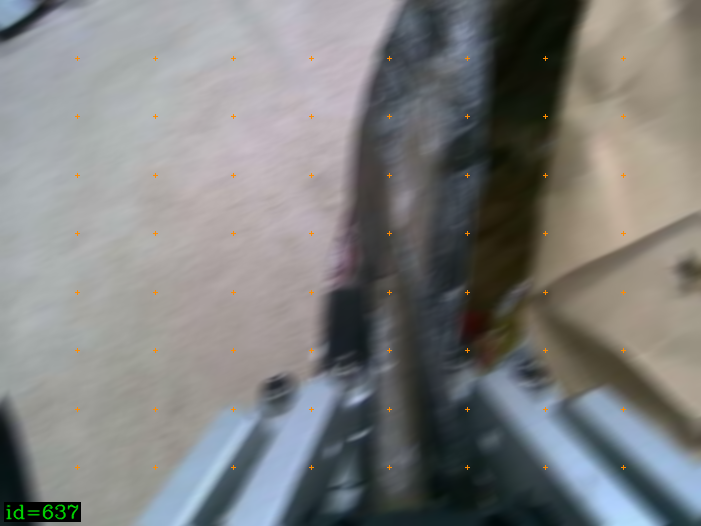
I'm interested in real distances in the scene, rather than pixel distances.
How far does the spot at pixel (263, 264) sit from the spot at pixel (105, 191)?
approx. 339 mm
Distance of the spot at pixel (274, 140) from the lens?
approx. 679 mm
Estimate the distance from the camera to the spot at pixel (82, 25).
approx. 885 mm
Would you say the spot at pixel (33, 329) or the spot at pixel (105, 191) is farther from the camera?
the spot at pixel (105, 191)
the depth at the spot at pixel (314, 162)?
approx. 650 mm
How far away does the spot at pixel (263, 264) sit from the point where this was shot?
approx. 567 mm
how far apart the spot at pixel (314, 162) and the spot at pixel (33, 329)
approx. 487 mm
